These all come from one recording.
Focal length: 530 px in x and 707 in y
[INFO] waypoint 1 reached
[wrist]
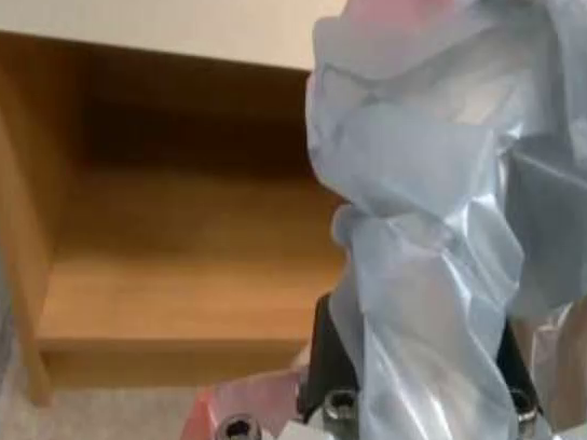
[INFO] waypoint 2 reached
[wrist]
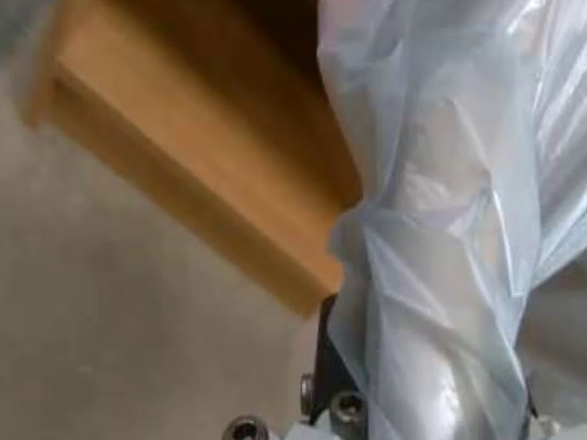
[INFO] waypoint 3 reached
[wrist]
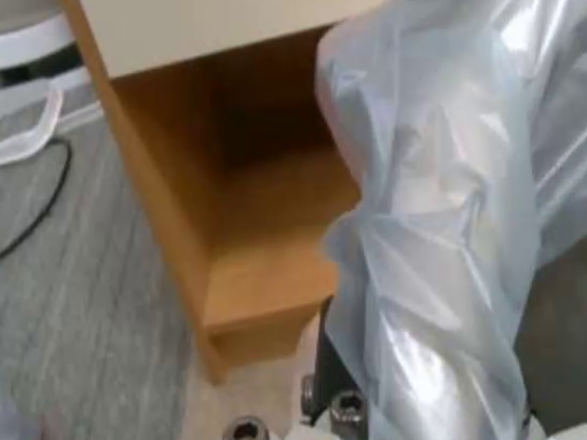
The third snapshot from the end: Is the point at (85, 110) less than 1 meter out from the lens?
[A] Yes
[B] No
A

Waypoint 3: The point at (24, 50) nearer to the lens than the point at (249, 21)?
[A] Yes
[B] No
B

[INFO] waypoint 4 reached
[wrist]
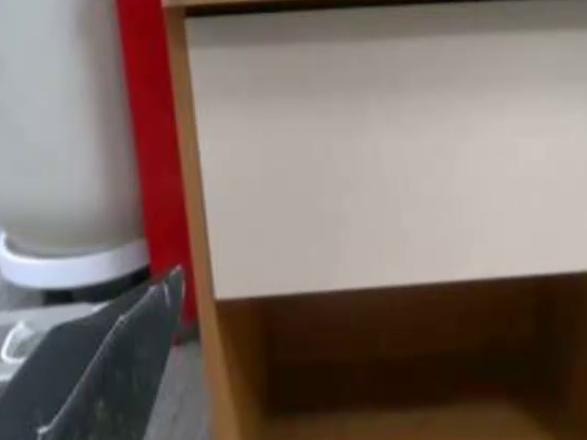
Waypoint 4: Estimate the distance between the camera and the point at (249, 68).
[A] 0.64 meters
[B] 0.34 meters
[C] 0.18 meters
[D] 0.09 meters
B

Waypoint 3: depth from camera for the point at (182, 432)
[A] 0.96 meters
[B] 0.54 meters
B

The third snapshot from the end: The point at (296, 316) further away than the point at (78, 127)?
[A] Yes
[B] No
A

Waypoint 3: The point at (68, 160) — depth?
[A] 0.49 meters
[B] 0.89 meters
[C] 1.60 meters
B

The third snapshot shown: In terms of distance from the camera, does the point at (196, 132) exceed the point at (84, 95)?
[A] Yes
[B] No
B

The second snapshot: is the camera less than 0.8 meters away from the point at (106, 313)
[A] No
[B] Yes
B

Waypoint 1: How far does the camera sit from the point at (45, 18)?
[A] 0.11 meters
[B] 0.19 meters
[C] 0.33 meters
C

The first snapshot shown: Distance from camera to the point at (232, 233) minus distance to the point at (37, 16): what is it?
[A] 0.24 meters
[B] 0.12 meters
A

